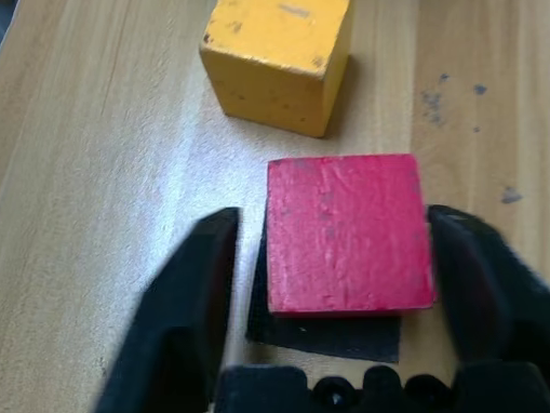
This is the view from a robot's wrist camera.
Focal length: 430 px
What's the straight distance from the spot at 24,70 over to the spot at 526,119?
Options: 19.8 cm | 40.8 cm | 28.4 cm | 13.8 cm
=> 19.8 cm
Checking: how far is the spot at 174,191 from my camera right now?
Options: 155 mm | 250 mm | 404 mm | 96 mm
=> 155 mm
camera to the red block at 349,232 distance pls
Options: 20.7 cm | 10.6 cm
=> 10.6 cm
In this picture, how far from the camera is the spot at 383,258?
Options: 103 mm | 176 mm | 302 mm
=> 103 mm
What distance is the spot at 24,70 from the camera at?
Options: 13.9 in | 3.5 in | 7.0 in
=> 7.0 in
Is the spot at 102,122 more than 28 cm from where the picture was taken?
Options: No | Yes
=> No
